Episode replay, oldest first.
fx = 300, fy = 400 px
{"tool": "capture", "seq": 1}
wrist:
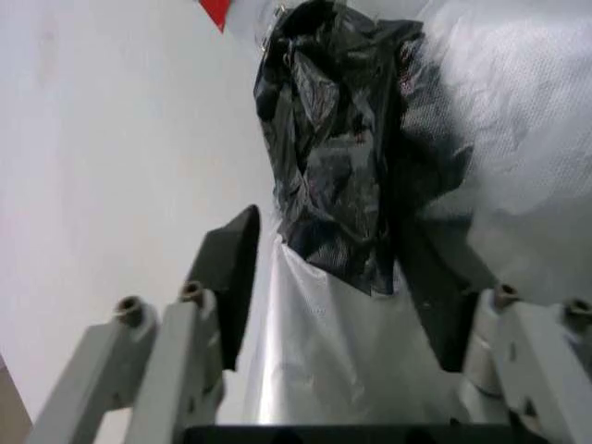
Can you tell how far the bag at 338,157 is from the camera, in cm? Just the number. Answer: 12.2
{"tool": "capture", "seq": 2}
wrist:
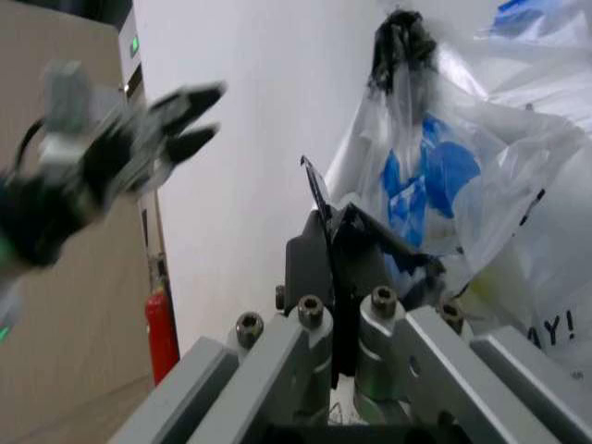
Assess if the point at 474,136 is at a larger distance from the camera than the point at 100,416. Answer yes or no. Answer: No.
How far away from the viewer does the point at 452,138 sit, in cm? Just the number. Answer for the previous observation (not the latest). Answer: 11.2
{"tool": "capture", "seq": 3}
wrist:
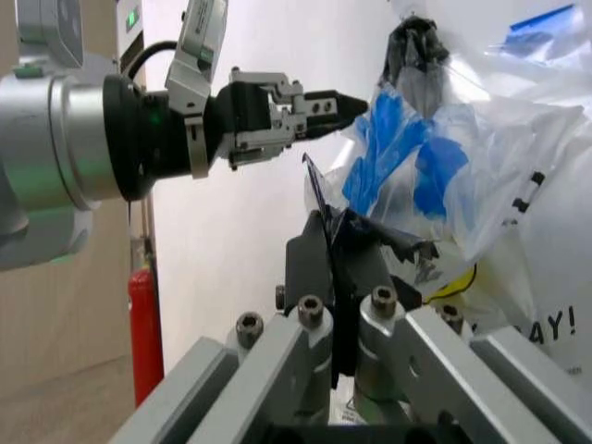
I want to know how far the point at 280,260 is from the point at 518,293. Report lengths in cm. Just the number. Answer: 37.2
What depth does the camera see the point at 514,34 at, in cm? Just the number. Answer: 32.9
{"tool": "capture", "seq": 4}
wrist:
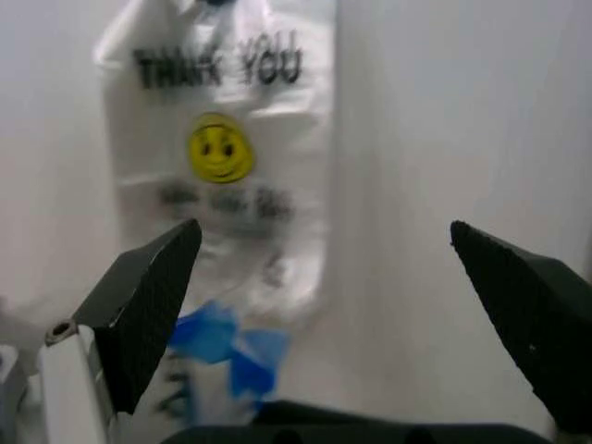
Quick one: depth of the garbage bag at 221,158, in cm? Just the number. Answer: 40.8
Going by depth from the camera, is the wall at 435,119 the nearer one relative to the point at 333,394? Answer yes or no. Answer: Yes.
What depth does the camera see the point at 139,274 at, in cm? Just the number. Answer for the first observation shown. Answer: 30.2
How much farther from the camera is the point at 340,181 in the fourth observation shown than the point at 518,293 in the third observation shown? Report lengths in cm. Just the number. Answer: 12.4
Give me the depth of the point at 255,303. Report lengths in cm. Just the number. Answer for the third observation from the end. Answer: 63.3
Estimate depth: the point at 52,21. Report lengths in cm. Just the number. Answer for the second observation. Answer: 187.6
